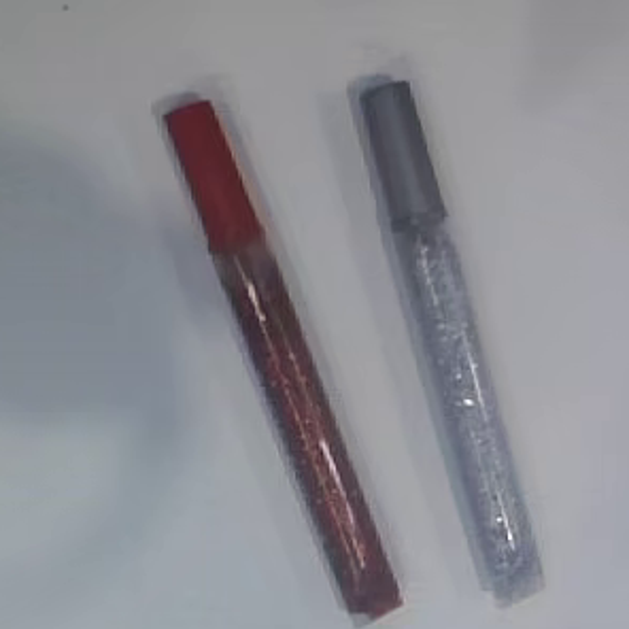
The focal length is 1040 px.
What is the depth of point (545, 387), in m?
0.267
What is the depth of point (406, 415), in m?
0.262
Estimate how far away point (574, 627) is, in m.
0.278
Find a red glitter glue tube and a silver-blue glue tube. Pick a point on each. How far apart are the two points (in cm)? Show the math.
Red glitter glue tube: pixel (245, 264), depth ~ 24.3 cm
Silver-blue glue tube: pixel (491, 500), depth ~ 26.0 cm
Offset across the image ~ 8.1 cm
Depth offset = 26.0 - 24.3 = 1.7 cm
Total distance = sqrt(offset across the image**2 + depth offset**2) = sqrt(8.1**2 + 1.7**2) = 8.3 cm
